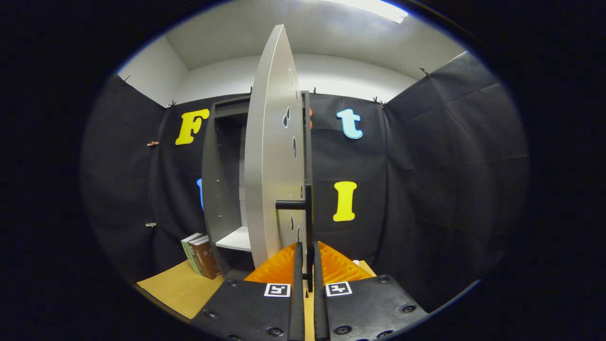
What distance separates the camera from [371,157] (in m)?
1.040

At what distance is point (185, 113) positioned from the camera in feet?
2.646

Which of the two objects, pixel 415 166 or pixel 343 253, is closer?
pixel 415 166

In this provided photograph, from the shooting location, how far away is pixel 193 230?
2.596ft

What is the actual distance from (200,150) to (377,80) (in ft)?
5.411

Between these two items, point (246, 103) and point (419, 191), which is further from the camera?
point (419, 191)

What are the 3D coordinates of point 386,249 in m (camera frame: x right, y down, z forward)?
(0.605, 0.637, 0.954)

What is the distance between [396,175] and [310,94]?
36.29 inches

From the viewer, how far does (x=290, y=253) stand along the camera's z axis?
0.386ft

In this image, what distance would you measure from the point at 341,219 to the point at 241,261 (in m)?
0.713

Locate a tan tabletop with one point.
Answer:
[175,289]

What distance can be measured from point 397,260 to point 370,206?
0.537 meters

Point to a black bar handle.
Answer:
(307,222)

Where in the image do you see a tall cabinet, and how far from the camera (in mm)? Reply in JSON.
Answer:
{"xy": [222, 189], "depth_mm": 587}

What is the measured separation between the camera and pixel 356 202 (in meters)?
1.028

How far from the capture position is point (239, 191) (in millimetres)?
757

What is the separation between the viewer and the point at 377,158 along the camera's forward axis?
1043 millimetres

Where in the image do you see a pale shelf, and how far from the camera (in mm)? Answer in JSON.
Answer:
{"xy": [235, 239], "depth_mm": 534}

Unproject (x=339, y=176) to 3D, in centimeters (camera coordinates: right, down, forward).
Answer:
(21.6, -0.3, 102.2)

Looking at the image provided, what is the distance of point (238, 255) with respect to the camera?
0.630 metres

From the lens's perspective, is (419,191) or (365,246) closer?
(419,191)

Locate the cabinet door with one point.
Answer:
(271, 156)
